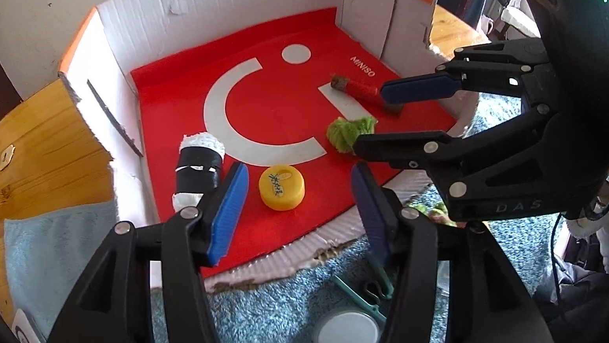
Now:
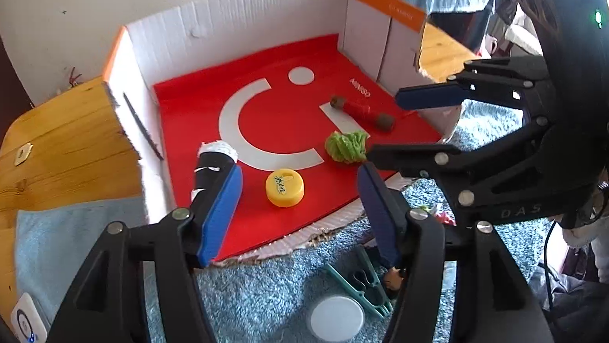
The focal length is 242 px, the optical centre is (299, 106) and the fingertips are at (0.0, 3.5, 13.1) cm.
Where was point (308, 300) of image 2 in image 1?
[315, 316]
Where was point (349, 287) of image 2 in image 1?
[360, 301]
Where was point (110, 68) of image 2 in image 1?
[71, 55]
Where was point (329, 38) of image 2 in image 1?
[326, 12]
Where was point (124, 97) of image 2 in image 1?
[90, 88]
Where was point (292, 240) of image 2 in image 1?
[293, 253]
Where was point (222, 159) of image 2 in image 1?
[207, 154]
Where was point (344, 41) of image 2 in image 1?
[343, 16]
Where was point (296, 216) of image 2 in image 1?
[297, 222]
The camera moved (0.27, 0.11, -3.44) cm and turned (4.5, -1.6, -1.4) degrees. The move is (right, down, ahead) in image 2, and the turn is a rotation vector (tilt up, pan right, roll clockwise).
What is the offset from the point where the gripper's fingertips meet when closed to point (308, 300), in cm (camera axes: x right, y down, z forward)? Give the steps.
Match in image 1: (315, 316)
Lens distortion: too large to triangulate
Estimated depth ≈ 13.0 cm
Right of the camera ≈ 0.6 cm
Down from the camera ≈ 13.7 cm
Offset = (right, down, depth) − fingertips = (0.6, 13.7, 13.0) − (0.0, 3.5, 13.1) = (0.6, 10.2, -0.1) cm
Between the fingers? no
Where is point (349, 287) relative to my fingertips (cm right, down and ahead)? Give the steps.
Match in image 1: (360, 301)
Lens distortion: too large to triangulate
Estimated depth ≈ 12.8 cm
Right of the camera ≈ 3.3 cm
Down from the camera ≈ 12.4 cm
Offset = (right, down, depth) − fingertips = (3.3, 12.4, 12.8) − (0.0, 3.5, 13.1) = (3.3, 8.9, -0.3) cm
Between the fingers? no
